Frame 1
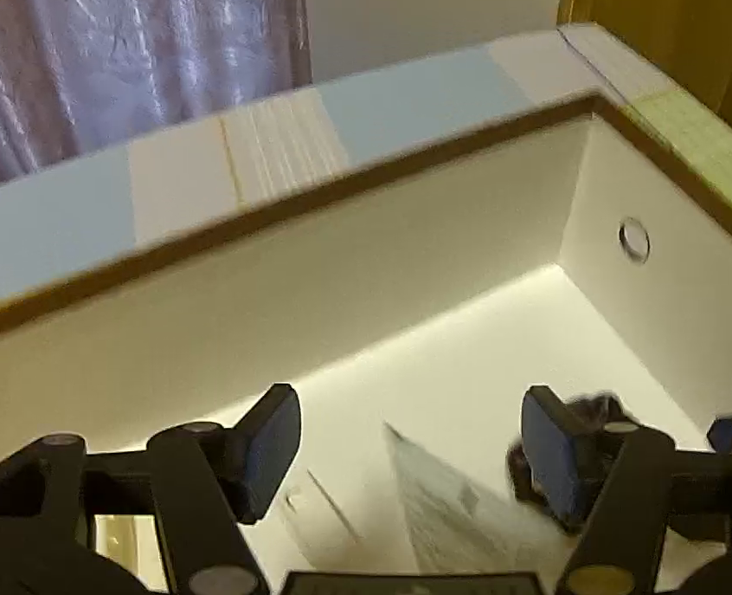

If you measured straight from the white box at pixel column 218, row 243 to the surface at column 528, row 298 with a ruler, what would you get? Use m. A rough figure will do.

Roughly 0.18 metres

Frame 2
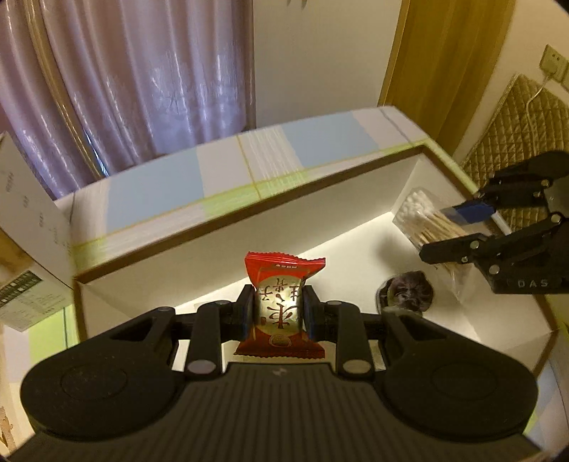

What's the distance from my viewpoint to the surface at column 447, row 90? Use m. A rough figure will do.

Roughly 0.53 metres

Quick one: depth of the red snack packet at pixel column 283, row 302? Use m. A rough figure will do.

Roughly 0.14 metres

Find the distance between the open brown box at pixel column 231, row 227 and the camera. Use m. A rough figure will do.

Roughly 0.19 metres

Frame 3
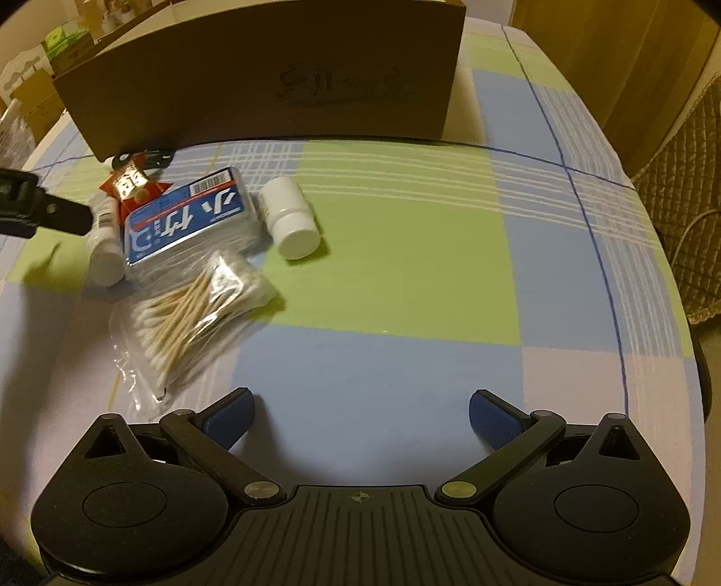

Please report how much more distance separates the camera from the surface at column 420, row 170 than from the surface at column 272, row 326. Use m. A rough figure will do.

Roughly 0.05 metres

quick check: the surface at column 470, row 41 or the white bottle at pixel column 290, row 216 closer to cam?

The white bottle at pixel column 290, row 216

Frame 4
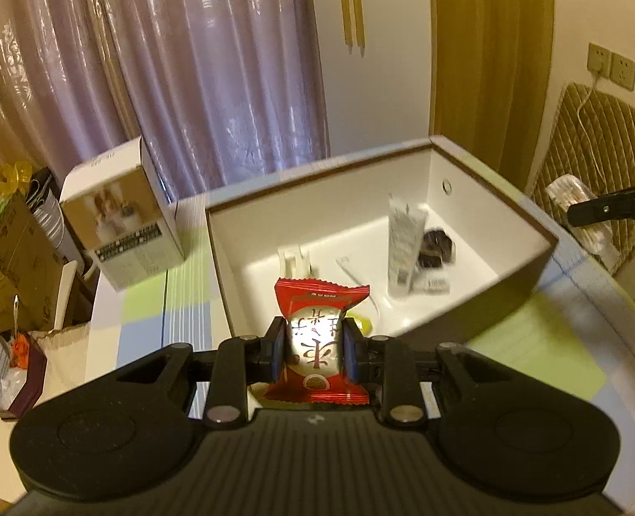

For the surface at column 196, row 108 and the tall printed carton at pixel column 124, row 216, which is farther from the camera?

The surface at column 196, row 108

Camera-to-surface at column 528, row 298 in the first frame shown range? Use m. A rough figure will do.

Roughly 0.34 metres

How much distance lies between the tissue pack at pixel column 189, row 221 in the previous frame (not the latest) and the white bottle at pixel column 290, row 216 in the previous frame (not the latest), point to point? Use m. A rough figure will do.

Roughly 0.06 metres

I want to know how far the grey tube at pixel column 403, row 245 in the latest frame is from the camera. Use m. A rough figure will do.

Roughly 0.32 metres

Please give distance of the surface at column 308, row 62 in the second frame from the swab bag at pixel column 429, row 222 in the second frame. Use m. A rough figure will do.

Roughly 0.69 metres

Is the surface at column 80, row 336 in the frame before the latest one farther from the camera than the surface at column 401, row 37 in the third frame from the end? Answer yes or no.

No

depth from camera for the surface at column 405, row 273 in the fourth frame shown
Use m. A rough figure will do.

Roughly 0.35 metres

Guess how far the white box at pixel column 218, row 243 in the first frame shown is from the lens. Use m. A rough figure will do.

Roughly 0.22 metres

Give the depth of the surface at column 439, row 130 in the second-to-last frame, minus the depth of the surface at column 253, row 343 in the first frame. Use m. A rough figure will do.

-0.05 metres

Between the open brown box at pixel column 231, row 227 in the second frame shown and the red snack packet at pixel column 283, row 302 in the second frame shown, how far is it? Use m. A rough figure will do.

Roughly 0.08 metres

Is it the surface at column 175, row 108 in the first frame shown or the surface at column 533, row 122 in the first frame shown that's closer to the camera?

The surface at column 533, row 122 in the first frame shown

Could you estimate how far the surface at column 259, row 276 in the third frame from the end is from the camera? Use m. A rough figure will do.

Roughly 0.15 metres

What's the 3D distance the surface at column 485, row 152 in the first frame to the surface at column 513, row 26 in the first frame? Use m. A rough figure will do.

Roughly 0.43 metres

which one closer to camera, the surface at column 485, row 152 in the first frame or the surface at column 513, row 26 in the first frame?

The surface at column 485, row 152 in the first frame

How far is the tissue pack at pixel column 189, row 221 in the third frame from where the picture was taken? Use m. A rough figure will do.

Roughly 0.17 metres

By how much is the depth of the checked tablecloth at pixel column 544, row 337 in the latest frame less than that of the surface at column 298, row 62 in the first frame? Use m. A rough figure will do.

1.09 metres

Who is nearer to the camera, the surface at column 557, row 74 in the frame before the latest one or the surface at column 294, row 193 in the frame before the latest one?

The surface at column 294, row 193 in the frame before the latest one

